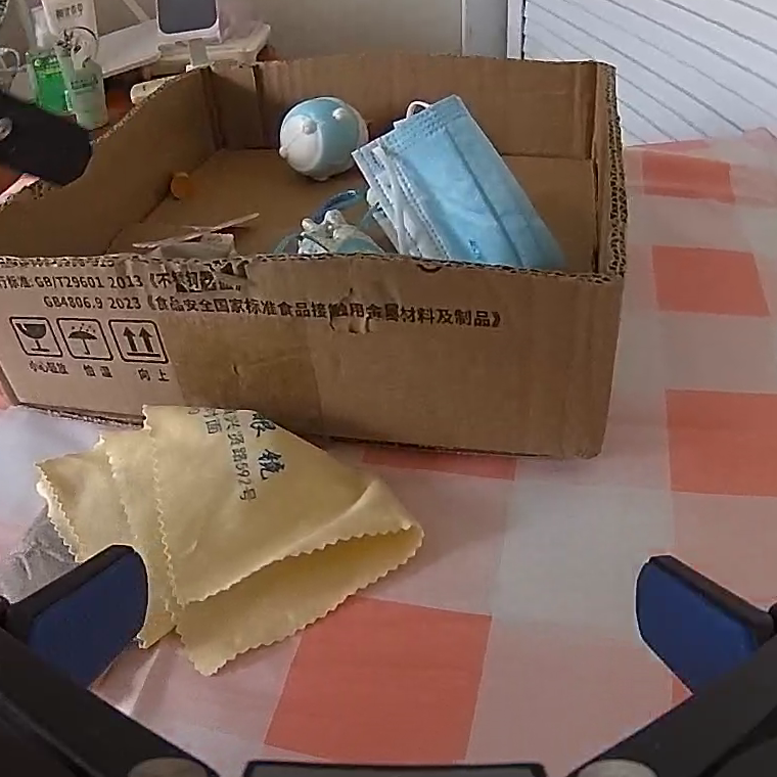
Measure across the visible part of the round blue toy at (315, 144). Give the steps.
Real span ≈ 4.6 cm
Edges: (298, 172), (343, 101)
Apparent span = √((343 - 298)² + (172 - 101)²) = 84 px
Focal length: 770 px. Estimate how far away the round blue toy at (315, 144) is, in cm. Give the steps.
Depth = focal length × real span / apparent span = 770 × 4.6 / 84 = 42.2 cm
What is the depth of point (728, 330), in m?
0.314
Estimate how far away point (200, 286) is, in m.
0.238
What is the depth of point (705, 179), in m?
0.421
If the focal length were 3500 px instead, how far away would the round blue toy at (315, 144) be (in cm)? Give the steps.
Depth = focal length × real span / apparent span = 3500 × 4.6 / 84 = 191.7 cm
